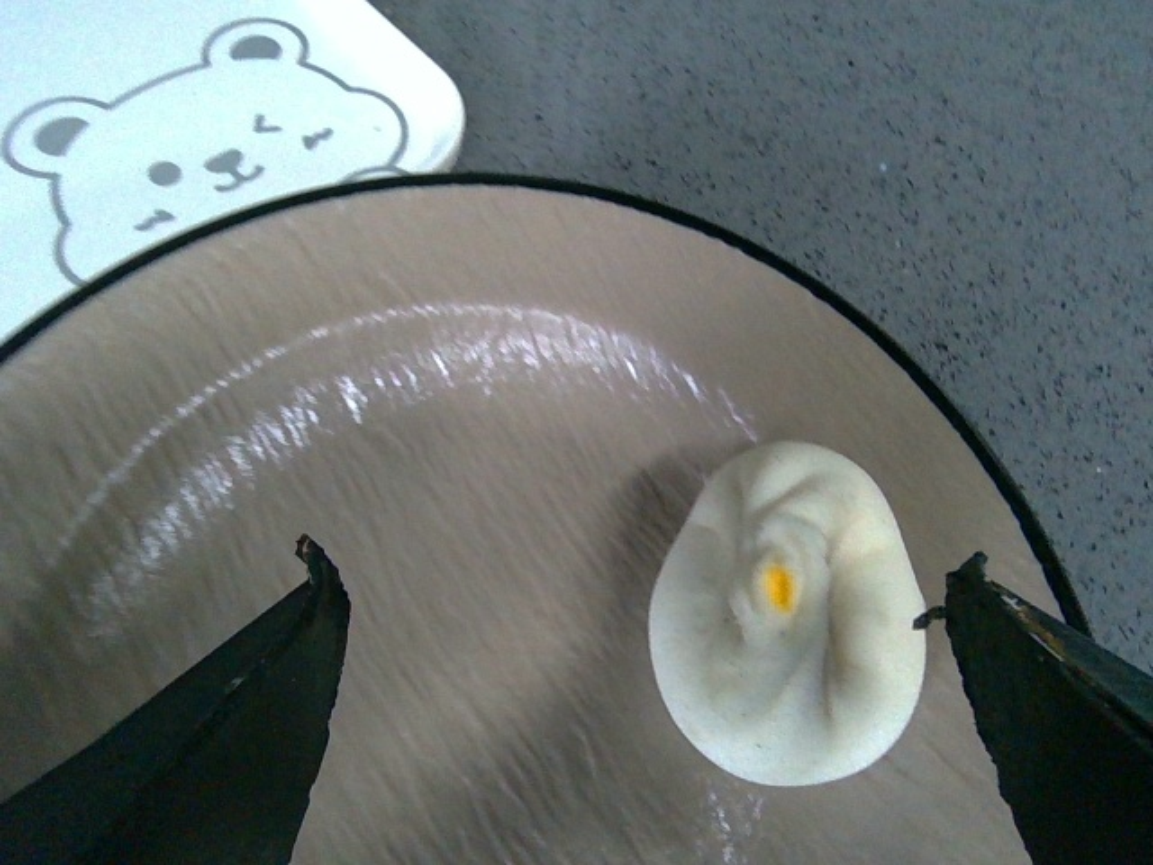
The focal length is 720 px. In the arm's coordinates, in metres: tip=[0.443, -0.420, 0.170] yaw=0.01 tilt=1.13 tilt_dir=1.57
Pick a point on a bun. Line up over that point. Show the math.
Bun: pixel (786, 613)
Going straight down, the gripper lands at: (608, 691)
Error right in the picture ≈ 0.028 m
Error up in the picture ≈ 0.006 m
Picture right, in the arm's axes = (cos(yaw), sin(yaw)) = (cos(0.01), sin(0.01)) = (1.000, 0.010)
Picture up, in the arm's axes = (-sin(yaw), cos(yaw)) = (-0.010, 1.000)
Move = error right × picture right + error up × picture up = 0.028 × (1.000, 0.010) + 0.006 × (-0.010, 1.000) = (0.028, 0.006) m
Goal = tip + move = (0.443, -0.420) + (0.028, 0.006) = (0.471, -0.414) m
Length of the move = √(0.028² + 0.006²) = 0.029 m
Lined up before moving (within 0.02 m)? 0.029 ≥ 0.02, so no
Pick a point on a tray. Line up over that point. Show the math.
Tray: pixel (182, 163)
Going straight down, the gripper lands at: (608, 691)
Error right in the picture ≈ -0.133 m
Error up in the picture ≈ 0.162 m
Picture right, in the arm's axes = (cos(yaw), sin(yaw)) = (cos(0.01), sin(0.01)) = (1.000, 0.010)
Picture up, in the arm's axes = (-sin(yaw), cos(yaw)) = (-0.010, 1.000)
Move = error right × picture right + error up × picture up = -0.133 × (1.000, 0.010) + 0.162 × (-0.010, 1.000) = (-0.135, 0.161) m
Goal = tip + move = (0.443, -0.420) + (-0.135, 0.161) = (0.308, -0.259) m
Length of the move = √((-0.135)² + 0.161²) = 0.210 m
Lined up before moving (within 0.02 m)? 0.210 ≥ 0.02, so no
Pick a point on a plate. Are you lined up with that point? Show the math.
Plate: pixel (451, 469)
Going straight down, the gripper lands at: (608, 691)
Error right in the picture ≈ -0.035 m
Error up in the picture ≈ 0.046 m
Picture right, in the arm's axes = (cos(yaw), sin(yaw)) = (cos(0.01), sin(0.01)) = (1.000, 0.010)
Picture up, in the arm's axes = (-sin(yaw), cos(yaw)) = (-0.010, 1.000)
Move = error right × picture right + error up × picture up = -0.035 × (1.000, 0.010) + 0.046 × (-0.010, 1.000) = (-0.035, 0.046) m
Goal = tip + move = (0.443, -0.420) + (-0.035, 0.046) = (0.408, -0.374) m
Length of the move = √((-0.035)² + 0.046²) = 0.058 m
Lined up (within 0.02 m)? 0.058 ≥ 0.02, so no
